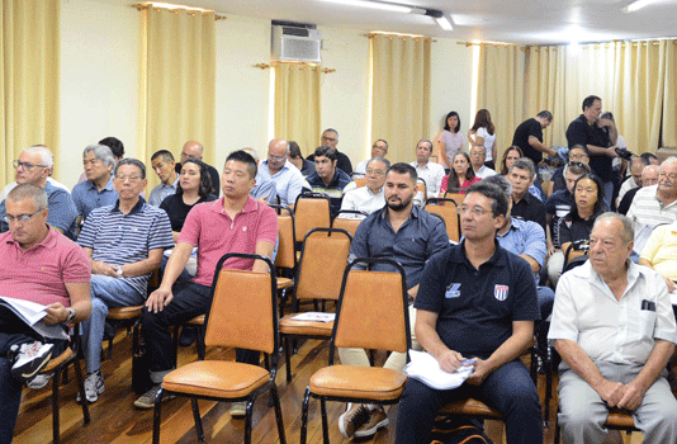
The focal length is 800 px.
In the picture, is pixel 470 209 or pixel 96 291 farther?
pixel 96 291

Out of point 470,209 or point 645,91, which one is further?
point 645,91

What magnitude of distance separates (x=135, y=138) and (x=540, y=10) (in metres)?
4.73

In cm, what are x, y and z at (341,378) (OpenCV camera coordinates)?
(1, 66, 337)

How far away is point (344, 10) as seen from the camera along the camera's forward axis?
915 cm

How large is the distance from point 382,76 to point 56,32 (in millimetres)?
5196

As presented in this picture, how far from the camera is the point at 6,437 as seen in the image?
332 centimetres

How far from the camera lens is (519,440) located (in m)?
3.03

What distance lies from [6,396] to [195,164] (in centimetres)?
236

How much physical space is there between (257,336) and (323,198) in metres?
2.51

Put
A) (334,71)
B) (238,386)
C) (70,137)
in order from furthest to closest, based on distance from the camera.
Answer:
(334,71), (70,137), (238,386)

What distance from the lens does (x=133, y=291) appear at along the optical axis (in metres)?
4.58

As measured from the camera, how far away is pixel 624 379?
323 cm

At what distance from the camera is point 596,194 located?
5.02m

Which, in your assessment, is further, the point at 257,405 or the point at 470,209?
the point at 257,405

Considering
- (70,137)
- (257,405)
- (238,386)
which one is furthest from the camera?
(70,137)

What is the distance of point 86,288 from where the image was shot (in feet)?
12.5

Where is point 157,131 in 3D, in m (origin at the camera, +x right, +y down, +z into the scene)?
(-2.00, -1.00, 8.88)

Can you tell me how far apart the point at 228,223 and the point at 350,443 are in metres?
1.47

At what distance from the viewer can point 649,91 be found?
38.3 ft

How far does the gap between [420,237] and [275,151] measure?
3231 mm

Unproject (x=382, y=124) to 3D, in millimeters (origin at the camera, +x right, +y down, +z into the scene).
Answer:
(642, -1423, 11755)

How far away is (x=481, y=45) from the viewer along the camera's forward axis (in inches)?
505
